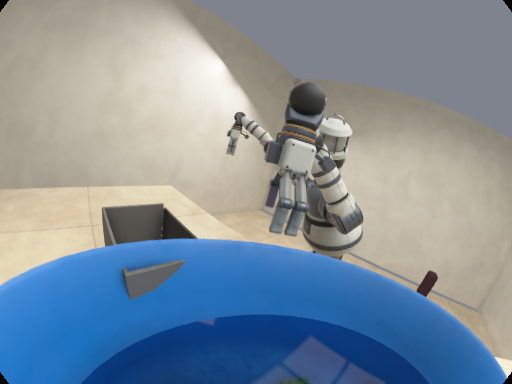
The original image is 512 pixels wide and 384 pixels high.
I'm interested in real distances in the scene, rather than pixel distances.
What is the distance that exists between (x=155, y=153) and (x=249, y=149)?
1.449m

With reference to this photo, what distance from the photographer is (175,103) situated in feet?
5.525

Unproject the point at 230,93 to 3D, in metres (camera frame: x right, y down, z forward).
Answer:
(-0.323, -1.249, 2.153)

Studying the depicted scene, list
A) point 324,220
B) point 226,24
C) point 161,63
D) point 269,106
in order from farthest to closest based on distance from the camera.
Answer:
point 269,106, point 226,24, point 161,63, point 324,220

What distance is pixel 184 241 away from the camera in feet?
0.702

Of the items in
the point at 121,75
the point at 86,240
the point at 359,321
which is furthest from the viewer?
the point at 121,75

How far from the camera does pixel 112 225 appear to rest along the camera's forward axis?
0.894 feet

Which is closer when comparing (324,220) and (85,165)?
(324,220)

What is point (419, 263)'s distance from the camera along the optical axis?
1875 millimetres

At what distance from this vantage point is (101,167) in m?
1.321

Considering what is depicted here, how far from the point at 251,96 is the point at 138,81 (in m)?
1.564

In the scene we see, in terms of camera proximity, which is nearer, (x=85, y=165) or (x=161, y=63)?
(x=85, y=165)

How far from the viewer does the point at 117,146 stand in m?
1.387

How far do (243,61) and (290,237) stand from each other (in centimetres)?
254.8

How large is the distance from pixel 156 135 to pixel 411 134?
10.610ft

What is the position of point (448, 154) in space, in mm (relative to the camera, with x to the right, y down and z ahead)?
(2669, -520, 1596)

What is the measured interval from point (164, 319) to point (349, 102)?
126.92 inches

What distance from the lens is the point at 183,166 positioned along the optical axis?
2.051 meters

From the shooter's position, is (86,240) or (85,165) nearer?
(86,240)

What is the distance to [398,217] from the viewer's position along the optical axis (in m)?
2.132

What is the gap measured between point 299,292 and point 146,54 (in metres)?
2.047

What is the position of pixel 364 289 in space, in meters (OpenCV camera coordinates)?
(0.170, 0.152, 0.233)

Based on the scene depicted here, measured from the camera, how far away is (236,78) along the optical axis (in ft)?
6.956
